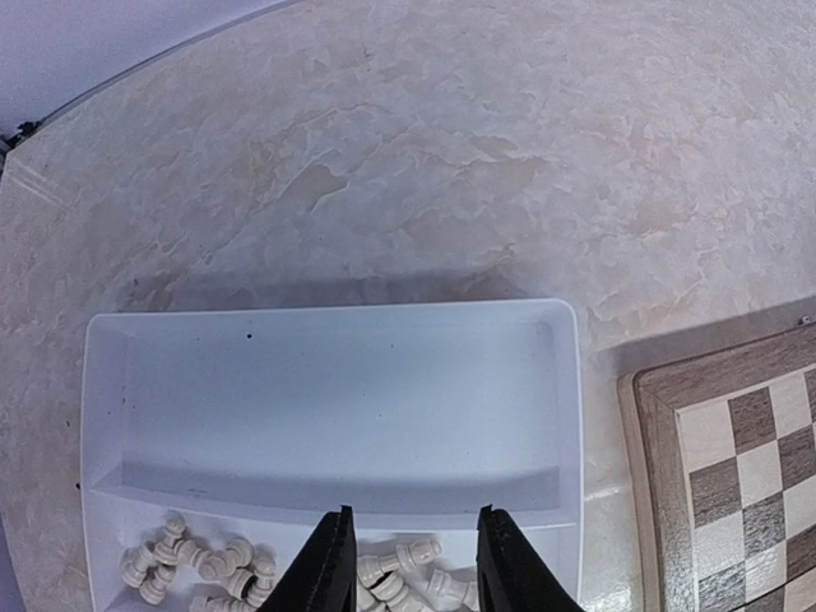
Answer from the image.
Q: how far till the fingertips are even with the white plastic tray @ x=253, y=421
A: 11.9 centimetres ahead.
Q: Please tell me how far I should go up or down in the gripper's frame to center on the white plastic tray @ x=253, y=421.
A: In the gripper's own frame, the vertical correction needed to align with the white plastic tray @ x=253, y=421 is 7.1 centimetres down.
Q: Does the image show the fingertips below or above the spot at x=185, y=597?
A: In the image, the fingertips are above the spot at x=185, y=597.
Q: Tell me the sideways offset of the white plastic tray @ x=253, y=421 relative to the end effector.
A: 8.6 centimetres to the left to line up with the white plastic tray @ x=253, y=421.
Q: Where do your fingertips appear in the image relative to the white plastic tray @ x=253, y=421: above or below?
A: The fingertips appear below the white plastic tray @ x=253, y=421 in the image.
